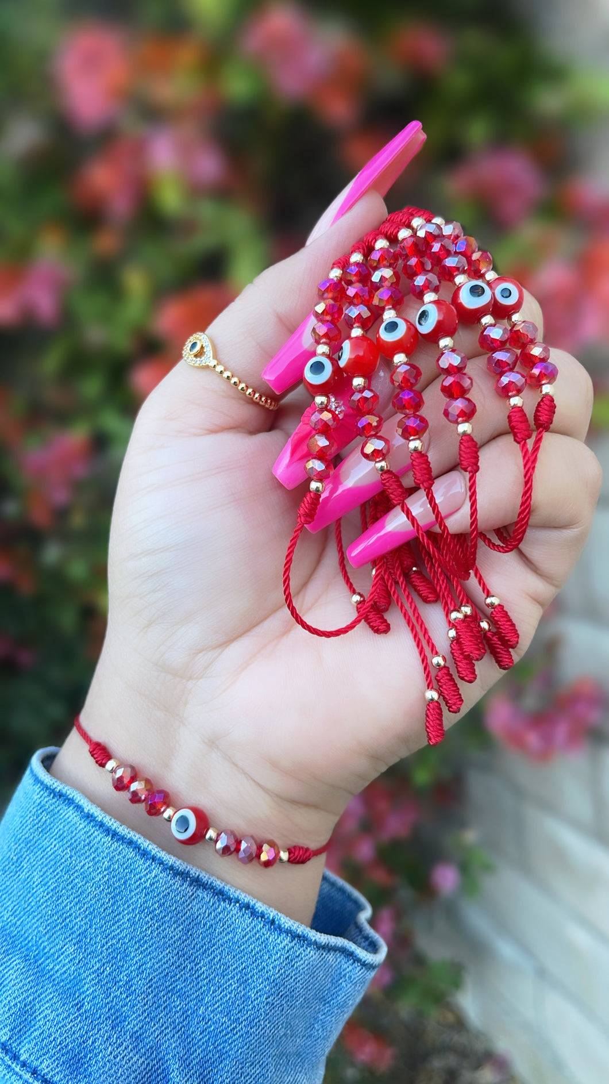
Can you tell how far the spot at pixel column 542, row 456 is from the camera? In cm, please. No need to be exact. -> 20 centimetres
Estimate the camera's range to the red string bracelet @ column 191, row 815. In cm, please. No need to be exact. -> 21 centimetres
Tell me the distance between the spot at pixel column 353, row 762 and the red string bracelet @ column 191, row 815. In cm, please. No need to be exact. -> 4 centimetres
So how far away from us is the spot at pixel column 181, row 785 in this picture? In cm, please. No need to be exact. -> 22 centimetres
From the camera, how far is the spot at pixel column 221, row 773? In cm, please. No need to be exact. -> 22 centimetres
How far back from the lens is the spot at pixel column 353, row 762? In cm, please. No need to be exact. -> 21 centimetres
